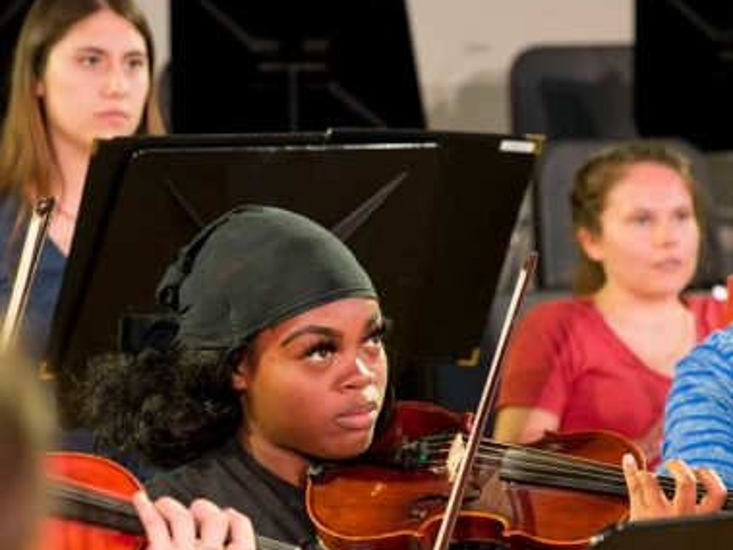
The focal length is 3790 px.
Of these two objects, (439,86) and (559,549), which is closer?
(559,549)

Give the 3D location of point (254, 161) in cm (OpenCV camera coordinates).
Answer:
(-17, -17, 573)

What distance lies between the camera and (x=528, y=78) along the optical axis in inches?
459

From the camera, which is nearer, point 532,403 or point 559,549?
point 559,549

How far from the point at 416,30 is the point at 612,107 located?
1105 mm

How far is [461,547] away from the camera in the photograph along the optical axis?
4.59m

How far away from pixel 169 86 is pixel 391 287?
4688mm

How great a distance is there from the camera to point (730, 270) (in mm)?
12342

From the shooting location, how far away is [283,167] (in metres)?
5.75

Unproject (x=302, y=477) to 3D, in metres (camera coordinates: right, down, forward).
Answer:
(-0.08, 0.24, 4.59)

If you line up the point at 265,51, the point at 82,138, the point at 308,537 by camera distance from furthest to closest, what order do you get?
1. the point at 265,51
2. the point at 82,138
3. the point at 308,537

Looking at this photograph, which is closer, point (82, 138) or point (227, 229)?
point (227, 229)

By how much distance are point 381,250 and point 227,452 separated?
1345mm

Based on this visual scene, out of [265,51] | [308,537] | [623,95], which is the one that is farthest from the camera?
[623,95]

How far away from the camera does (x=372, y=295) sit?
15.3 feet

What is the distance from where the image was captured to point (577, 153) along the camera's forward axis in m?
10.8

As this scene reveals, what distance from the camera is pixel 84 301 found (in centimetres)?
567

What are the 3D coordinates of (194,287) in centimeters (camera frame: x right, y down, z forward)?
(-21, 2, 469)

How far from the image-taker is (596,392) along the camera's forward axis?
802cm

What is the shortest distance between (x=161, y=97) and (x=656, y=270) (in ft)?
9.45

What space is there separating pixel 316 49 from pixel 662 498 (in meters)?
5.35

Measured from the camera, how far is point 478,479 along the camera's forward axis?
4.66m

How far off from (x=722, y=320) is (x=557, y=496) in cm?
334
